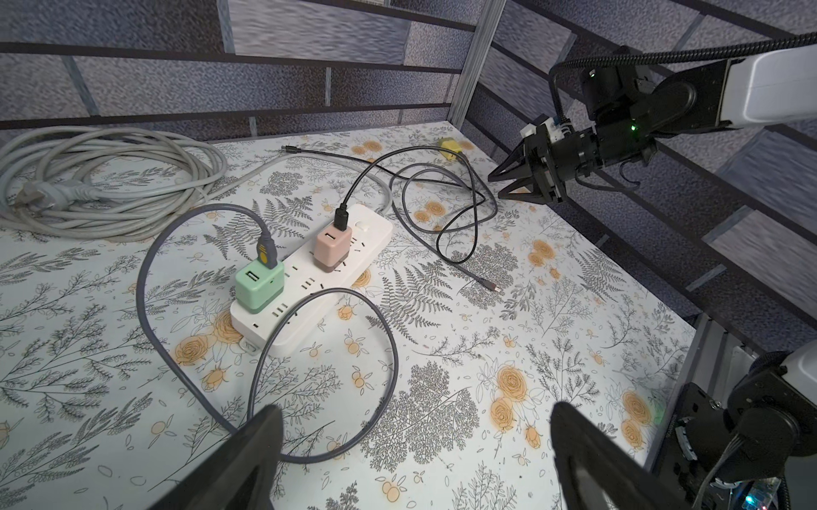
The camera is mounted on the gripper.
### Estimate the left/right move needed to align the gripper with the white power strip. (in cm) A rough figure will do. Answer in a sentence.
The sideways correction needed to align the end effector with the white power strip is 12 centimetres to the left.

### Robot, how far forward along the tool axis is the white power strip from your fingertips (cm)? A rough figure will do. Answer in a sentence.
Along where the gripper points, the separation between its tips and the white power strip is 22 centimetres.

